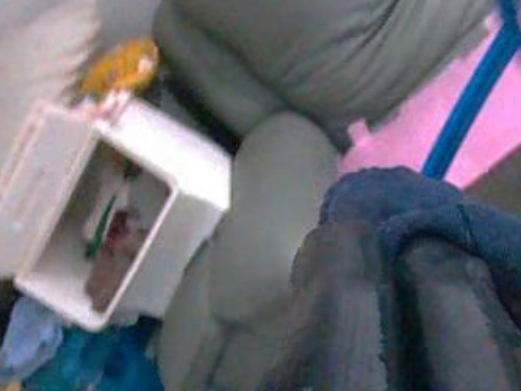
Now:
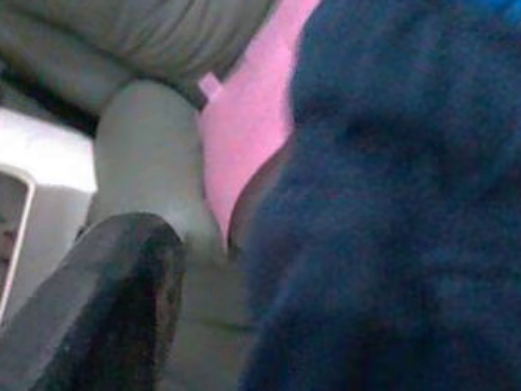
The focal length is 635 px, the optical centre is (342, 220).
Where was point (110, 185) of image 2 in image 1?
[241, 205]
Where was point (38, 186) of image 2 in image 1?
[180, 192]
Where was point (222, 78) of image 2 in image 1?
[372, 127]
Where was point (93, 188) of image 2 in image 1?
[225, 205]
